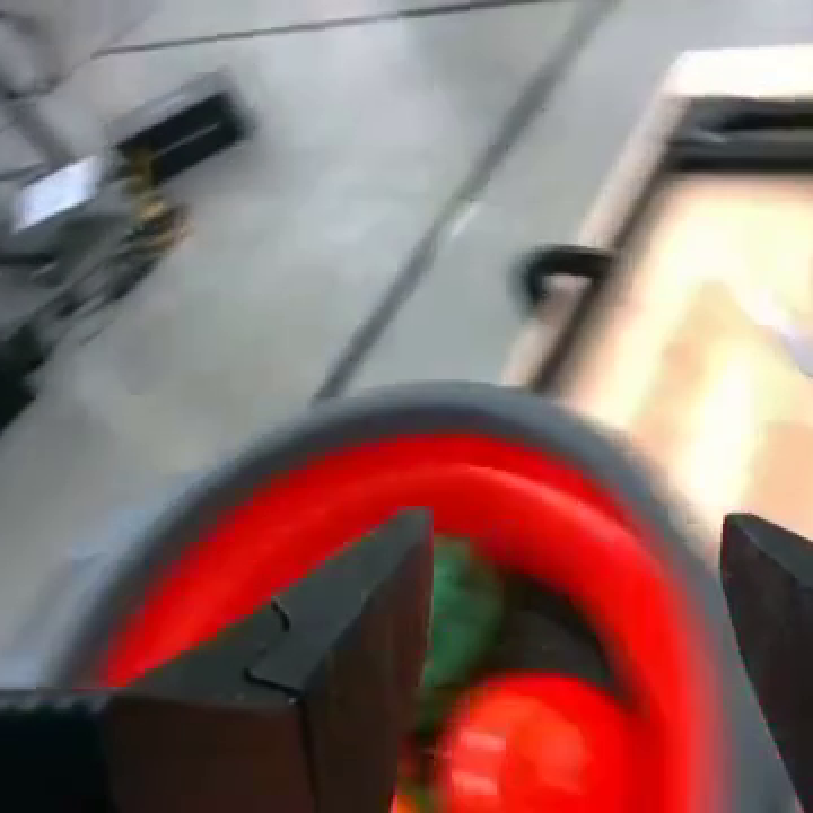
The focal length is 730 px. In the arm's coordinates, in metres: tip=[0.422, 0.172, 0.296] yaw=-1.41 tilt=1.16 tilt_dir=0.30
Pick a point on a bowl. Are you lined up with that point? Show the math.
Bowl: at (529, 484)
Going straight down, the gripper lands at: (670, 746)
Offset right in the image ≈ -0.029 m
Offset up in the image ≈ 0.077 m
Image right, in the arm's axes = (cos(yaw), sin(yaw)) = (cos(-1.41), sin(-1.41)) = (0.160, -0.987)
Image up, in the arm's axes = (-sin(yaw), cos(yaw)) = (0.987, 0.160)
Move = offset right · image right + offset up · image up = -0.029 · (0.160, -0.987) + 0.077 · (0.987, 0.160) = (0.071, 0.041) m
New position = tip + move = (0.422, 0.172) + (0.071, 0.041) = (0.493, 0.213) m
Distance to move = √(0.071² + 0.041²) = 0.082 m
Lined up (within 0.02 m)? 0.082 ≥ 0.02, so no
